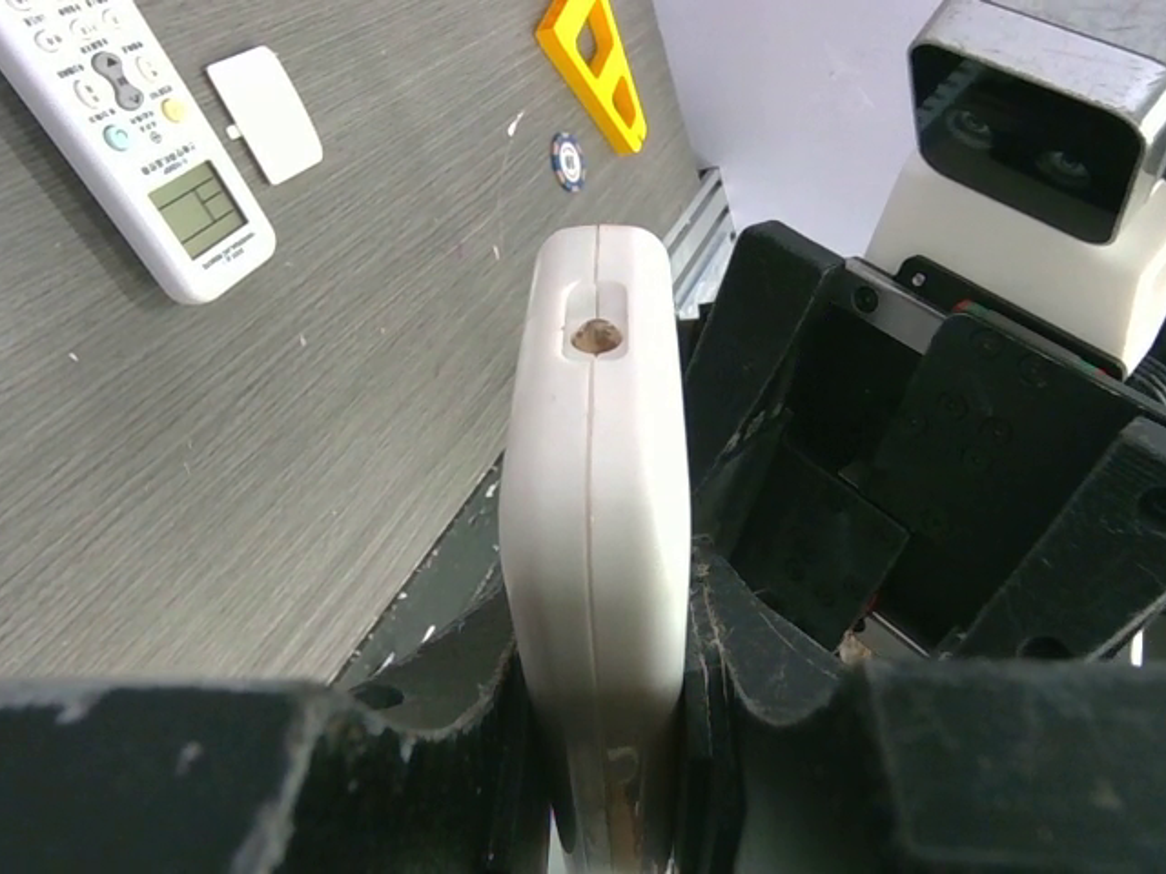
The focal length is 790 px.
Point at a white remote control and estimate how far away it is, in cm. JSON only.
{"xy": [79, 55], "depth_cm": 24.5}
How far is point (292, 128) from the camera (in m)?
0.339
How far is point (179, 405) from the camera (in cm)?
29.4
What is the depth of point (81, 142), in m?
0.247
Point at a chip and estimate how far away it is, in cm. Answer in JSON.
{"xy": [567, 159], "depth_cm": 54.9}
